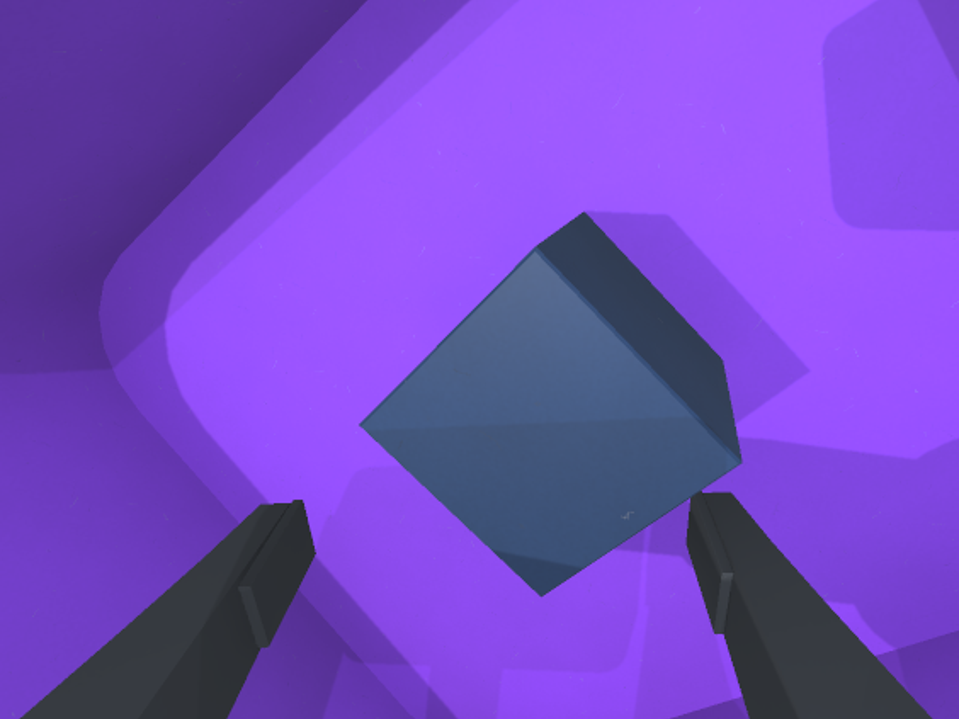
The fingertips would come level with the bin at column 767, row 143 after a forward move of 1 inch.
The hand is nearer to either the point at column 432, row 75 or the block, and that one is the block.
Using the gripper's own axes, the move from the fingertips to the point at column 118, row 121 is 2 inches to the left, 3 inches up and 1 inch forward.
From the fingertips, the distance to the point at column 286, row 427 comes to 3 inches.
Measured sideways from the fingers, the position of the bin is 2 inches to the right.
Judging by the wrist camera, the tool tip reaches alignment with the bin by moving up.
